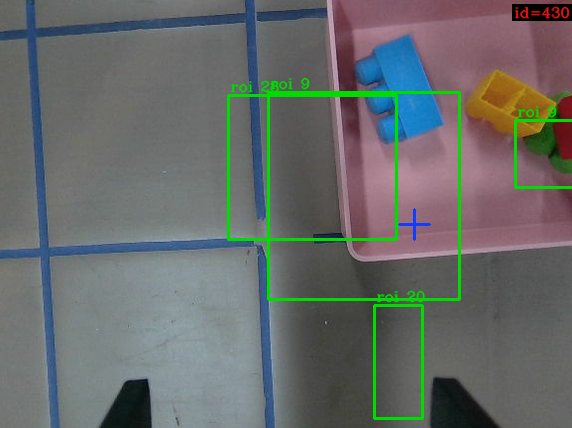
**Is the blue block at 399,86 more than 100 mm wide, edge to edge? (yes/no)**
no

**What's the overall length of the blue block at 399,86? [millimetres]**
94

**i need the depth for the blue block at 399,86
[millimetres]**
449

